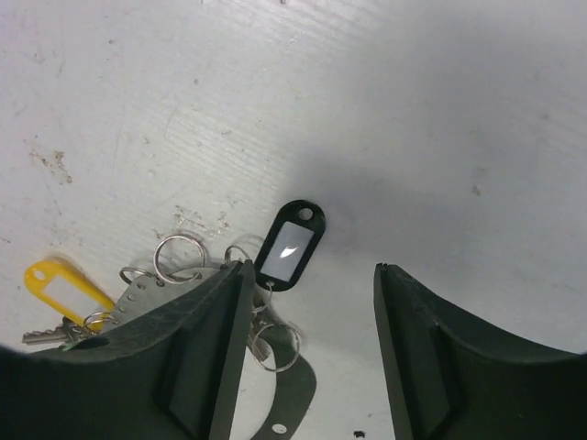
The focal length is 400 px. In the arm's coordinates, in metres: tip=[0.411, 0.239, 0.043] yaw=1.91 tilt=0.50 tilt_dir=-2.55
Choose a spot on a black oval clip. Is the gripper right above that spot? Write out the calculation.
Black oval clip: at (289, 246)
Spot straight below the gripper: (322, 234)
Error right in the picture ~ -0.016 m
Error up in the picture ~ -0.008 m
Picture right, in the arm's axes = (cos(yaw), sin(yaw)) = (cos(1.91), sin(1.91)) = (-0.333, 0.943)
Picture up, in the arm's axes = (-sin(yaw), cos(yaw)) = (-0.943, -0.333)
Move = error right * picture right + error up * picture up = -0.016 * (-0.333, 0.943) + (-0.008) * (-0.943, -0.333) = (0.013, -0.012) m
Target = tip + move = (0.411, 0.239) + (0.013, -0.012) = (0.424, 0.227) m
Distance to move = sqrt(0.013**2 + (-0.012)**2) = 0.018 m
Lined up (within 0.02 m)? 0.018 < 0.02, so yes
